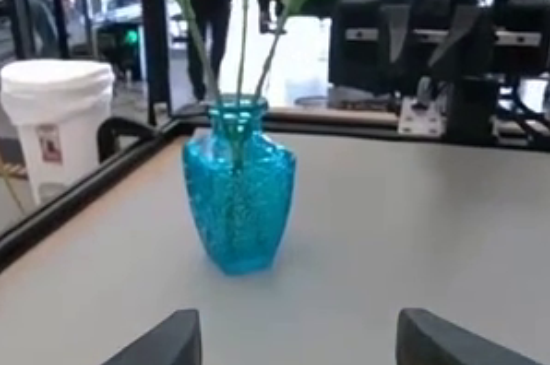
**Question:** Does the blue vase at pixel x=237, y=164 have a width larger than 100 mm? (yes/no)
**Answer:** No

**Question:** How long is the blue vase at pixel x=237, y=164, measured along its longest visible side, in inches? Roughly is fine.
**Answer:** Approximately 5 in

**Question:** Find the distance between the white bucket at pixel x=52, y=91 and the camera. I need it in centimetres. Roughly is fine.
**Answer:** Approximately 235 cm

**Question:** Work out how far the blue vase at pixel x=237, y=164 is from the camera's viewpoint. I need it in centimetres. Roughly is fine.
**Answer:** Approximately 43 cm

